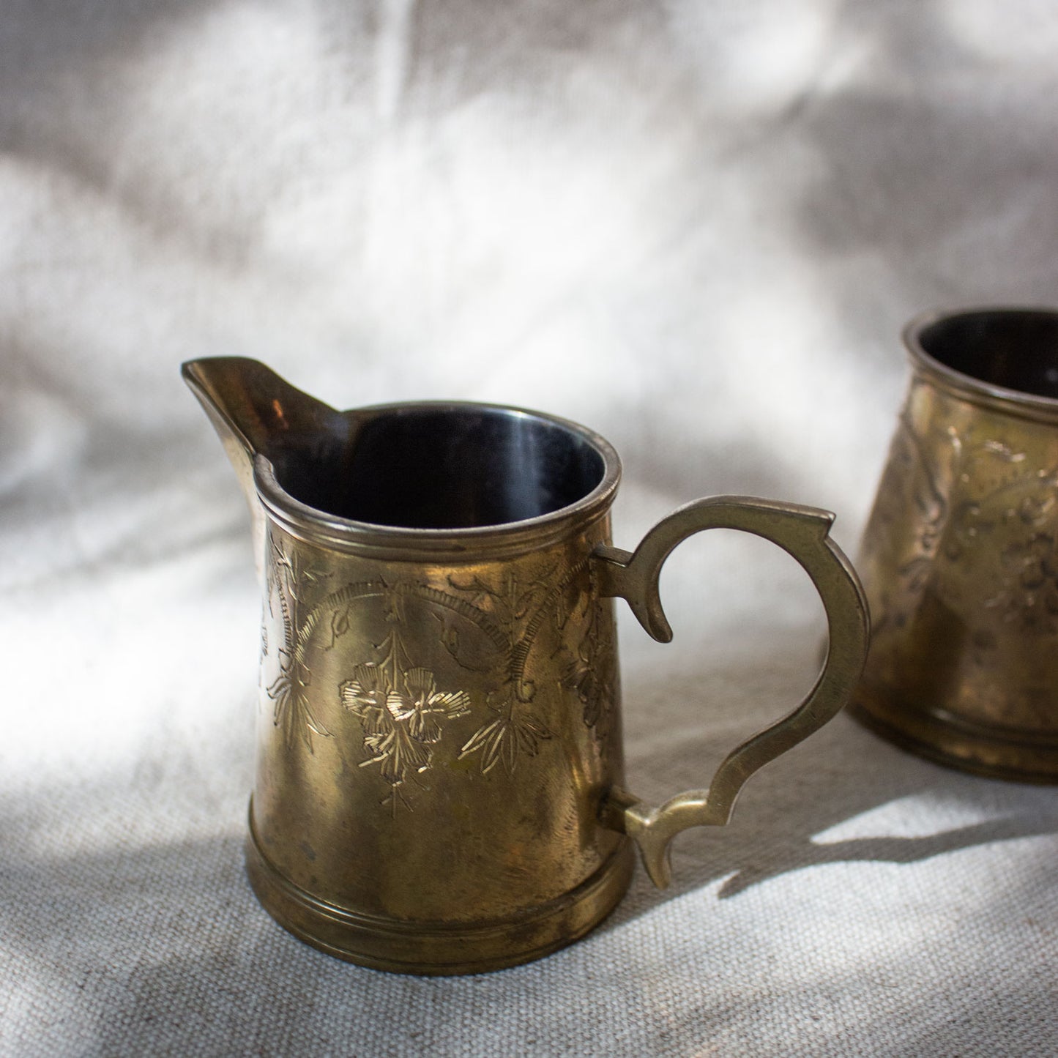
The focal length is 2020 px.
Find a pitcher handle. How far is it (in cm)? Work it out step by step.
Pixel: (783, 731)
Edges: (662, 887), (780, 503)
Size in pixels = sqrt((780 - 662)^2 + (887 - 503)^2) = 402 px
Real size: about 7.2 cm
Depth = focal length * real size / size in pixels = 2020 * 7.2 / 402 = 36.2 cm
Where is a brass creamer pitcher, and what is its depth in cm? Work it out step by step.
Pixel: (465, 670)
Edges: (401, 405), (534, 955)
Size in pixels = sqrt((534 - 401)^2 + (955 - 405)^2) = 566 px
Real size: about 10.4 cm
Depth = focal length * real size / size in pixels = 2020 * 10.4 / 566 = 37.1 cm
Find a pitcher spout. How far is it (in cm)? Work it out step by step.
Pixel: (261, 420)
Edges: (202, 359), (297, 456)
Size in pixels = sqrt((297 - 202)^2 + (456 - 359)^2) = 136 px
Real size: about 2.7 cm
Depth = focal length * real size / size in pixels = 2020 * 2.7 / 136 = 40.1 cm
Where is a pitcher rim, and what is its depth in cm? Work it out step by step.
Pixel: (440, 537)
Edges: (272, 518), (615, 489)
Size in pixels = sqrt((615 - 272)^2 + (518 - 489)^2) = 344 px
Real size: about 6.0 cm
Depth = focal length * real size / size in pixels = 2020 * 6.0 / 344 = 35.2 cm
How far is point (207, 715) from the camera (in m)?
0.468
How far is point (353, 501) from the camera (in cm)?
41.2
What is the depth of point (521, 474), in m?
0.412
